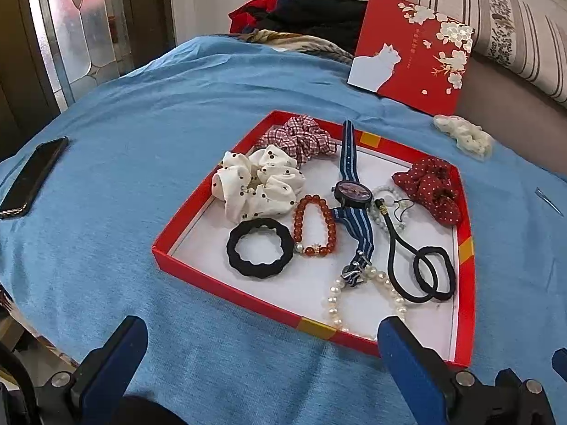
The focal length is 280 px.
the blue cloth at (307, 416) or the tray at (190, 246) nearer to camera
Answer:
blue cloth
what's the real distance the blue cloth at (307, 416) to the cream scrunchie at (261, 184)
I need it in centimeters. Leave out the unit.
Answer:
19.7
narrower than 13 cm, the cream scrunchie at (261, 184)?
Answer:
yes
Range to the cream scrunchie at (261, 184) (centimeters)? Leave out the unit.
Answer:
25.7
